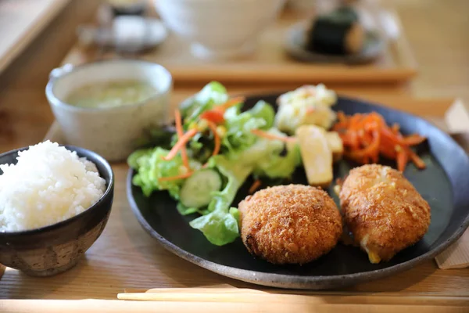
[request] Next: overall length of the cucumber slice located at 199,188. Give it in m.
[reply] 0.035 meters
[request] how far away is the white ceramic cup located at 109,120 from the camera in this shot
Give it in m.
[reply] 0.524 meters
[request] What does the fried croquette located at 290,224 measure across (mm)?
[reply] 66 millimeters
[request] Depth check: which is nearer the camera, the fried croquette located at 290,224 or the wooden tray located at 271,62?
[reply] The fried croquette
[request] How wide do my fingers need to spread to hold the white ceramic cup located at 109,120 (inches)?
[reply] 3.7 inches
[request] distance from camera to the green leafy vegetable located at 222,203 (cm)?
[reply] 47.7 centimeters
